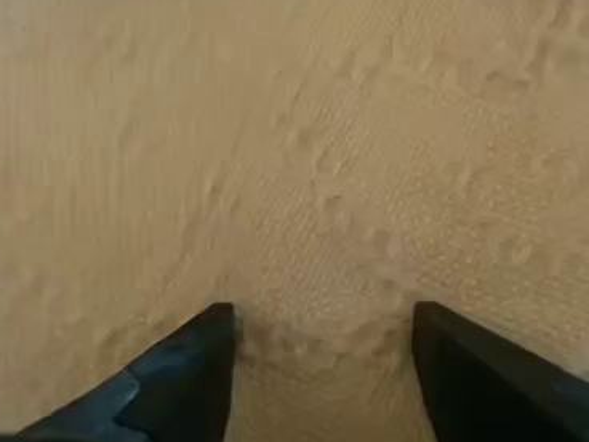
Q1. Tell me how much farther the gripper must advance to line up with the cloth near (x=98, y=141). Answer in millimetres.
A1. Close to 25 mm.

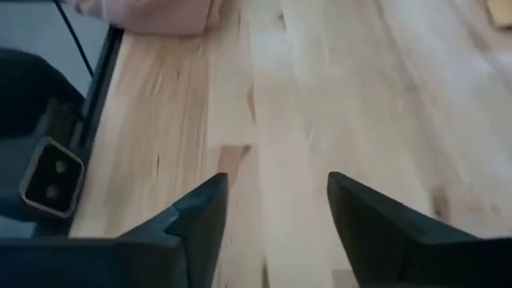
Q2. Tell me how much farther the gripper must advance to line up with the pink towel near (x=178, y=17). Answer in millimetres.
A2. Close to 202 mm.

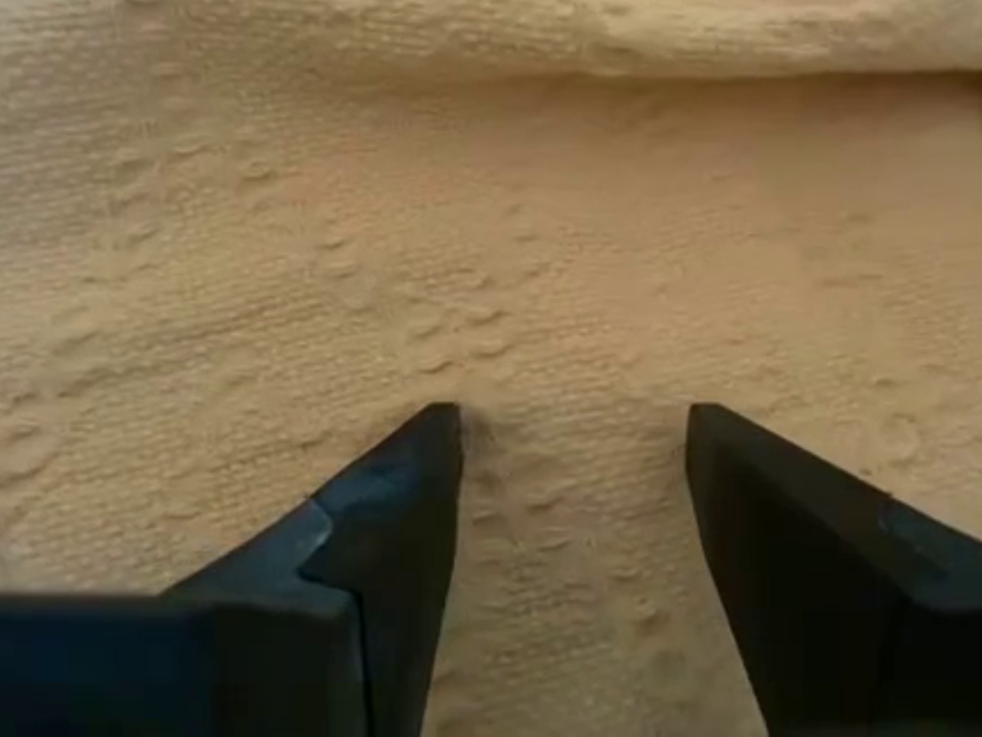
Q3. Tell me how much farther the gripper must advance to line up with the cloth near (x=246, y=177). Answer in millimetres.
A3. Close to 22 mm.

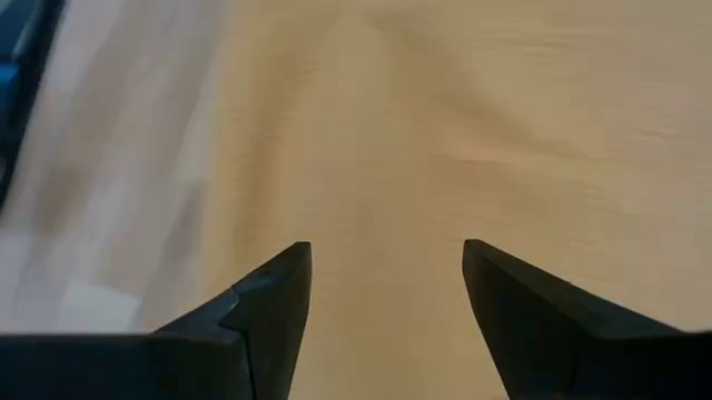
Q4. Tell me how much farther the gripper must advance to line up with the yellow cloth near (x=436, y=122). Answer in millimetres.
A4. Close to 108 mm.

